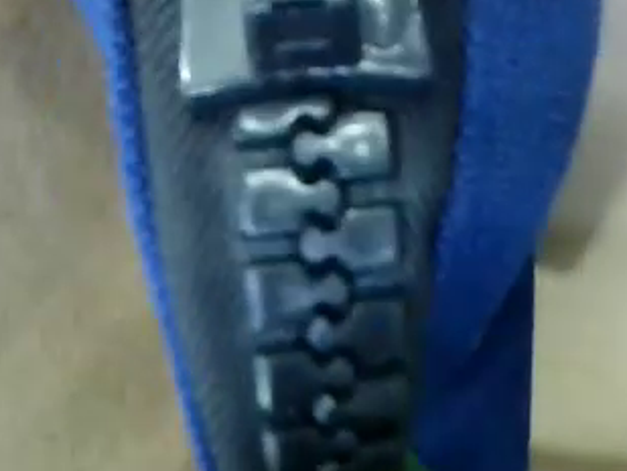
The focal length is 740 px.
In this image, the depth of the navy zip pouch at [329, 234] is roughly 0.068 metres.
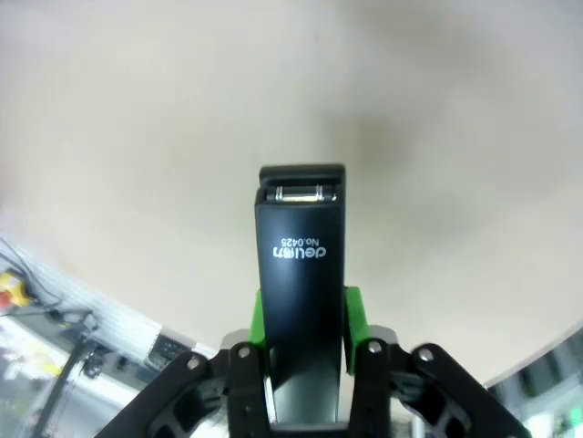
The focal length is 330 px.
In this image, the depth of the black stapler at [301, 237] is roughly 0.107 metres.
